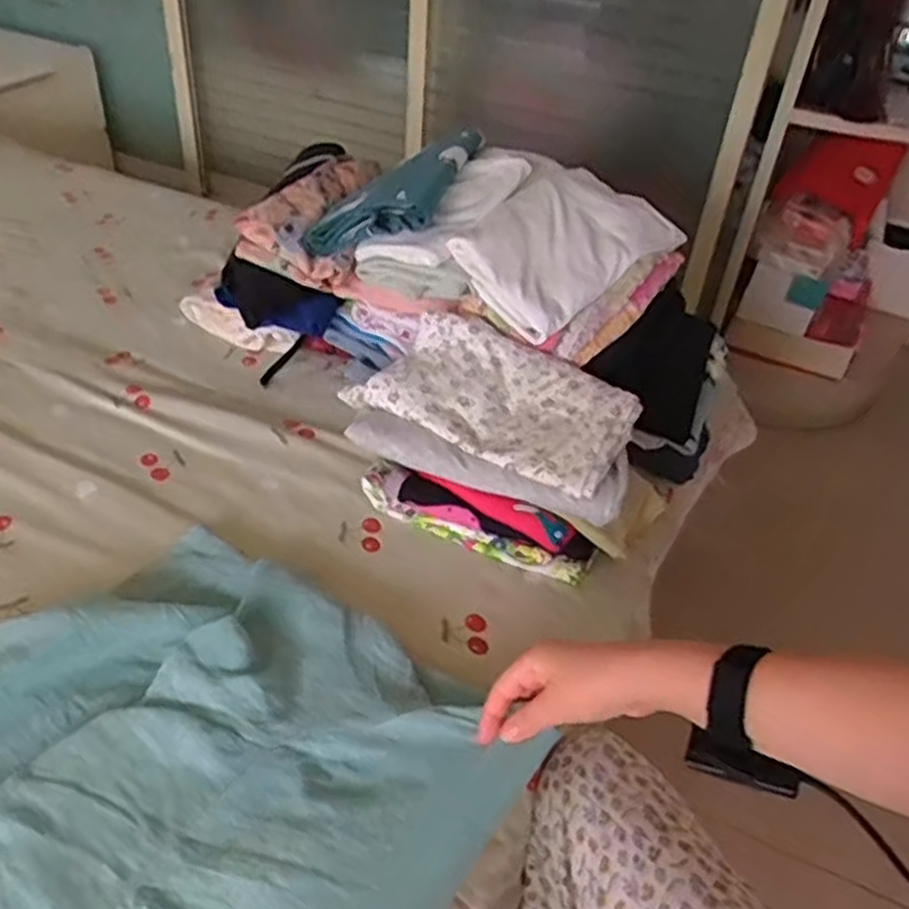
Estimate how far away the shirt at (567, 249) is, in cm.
92.9
